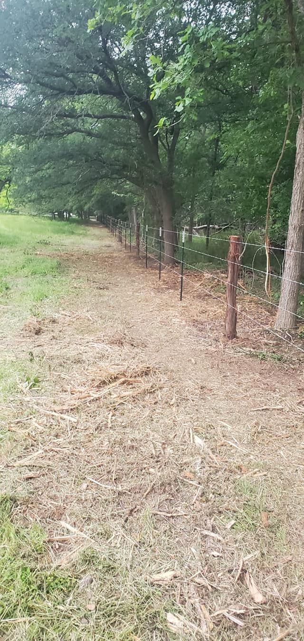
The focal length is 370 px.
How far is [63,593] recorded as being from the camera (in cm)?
163

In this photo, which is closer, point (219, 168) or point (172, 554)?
point (172, 554)

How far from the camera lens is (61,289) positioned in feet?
24.8

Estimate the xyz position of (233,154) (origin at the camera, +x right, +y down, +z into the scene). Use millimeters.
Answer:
(1882, -3824, 8500)

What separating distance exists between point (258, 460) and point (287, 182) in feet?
23.2

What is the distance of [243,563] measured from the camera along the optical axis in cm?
179

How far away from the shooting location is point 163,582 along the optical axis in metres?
1.70

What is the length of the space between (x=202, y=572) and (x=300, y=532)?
1.96ft

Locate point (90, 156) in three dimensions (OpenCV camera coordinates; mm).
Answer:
(-1819, -4868, 10945)

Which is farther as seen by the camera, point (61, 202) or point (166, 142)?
point (61, 202)

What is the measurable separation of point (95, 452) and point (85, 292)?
5.23m

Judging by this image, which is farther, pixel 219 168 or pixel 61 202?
pixel 61 202

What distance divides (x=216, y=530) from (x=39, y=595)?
92cm

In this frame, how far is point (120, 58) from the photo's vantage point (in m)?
8.64

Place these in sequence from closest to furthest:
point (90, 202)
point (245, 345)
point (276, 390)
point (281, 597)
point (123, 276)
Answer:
point (281, 597)
point (276, 390)
point (245, 345)
point (123, 276)
point (90, 202)

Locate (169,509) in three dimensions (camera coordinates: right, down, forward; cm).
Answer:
(10, 108, 212)

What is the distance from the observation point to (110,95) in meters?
9.59

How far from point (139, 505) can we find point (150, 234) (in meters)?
17.2

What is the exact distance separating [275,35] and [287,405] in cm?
567

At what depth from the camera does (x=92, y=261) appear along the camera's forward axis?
495 inches

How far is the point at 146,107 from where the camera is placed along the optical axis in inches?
397

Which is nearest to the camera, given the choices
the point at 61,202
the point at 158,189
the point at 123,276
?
the point at 123,276

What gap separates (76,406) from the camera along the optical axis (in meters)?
3.16
